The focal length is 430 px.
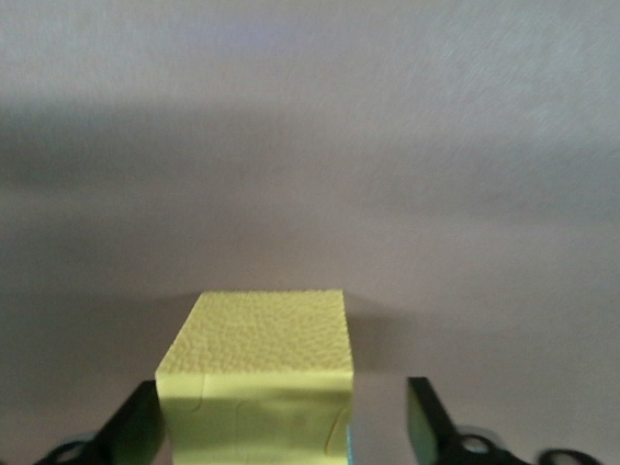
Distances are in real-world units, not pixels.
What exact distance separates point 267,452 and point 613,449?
0.604ft

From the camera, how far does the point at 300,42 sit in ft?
0.509

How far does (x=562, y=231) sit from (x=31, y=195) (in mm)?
219

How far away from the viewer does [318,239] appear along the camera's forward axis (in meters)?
0.177

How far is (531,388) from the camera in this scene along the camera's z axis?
0.196m

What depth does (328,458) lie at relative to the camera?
0.129 metres

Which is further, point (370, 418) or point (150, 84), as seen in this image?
point (370, 418)

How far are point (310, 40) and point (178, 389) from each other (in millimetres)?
127

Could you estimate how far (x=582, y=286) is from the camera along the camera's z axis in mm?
181

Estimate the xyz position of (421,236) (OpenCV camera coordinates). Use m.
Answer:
(0.046, 0.002, 0.176)

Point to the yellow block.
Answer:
[265, 388]

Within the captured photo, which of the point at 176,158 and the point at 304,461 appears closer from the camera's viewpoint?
the point at 304,461

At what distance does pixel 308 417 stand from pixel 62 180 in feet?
0.438

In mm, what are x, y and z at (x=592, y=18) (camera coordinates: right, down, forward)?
(102, -78, 151)

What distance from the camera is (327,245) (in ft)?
0.584

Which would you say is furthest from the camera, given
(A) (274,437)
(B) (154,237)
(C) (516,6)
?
(B) (154,237)

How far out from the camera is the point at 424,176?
16.8 cm

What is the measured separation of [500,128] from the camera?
162 millimetres
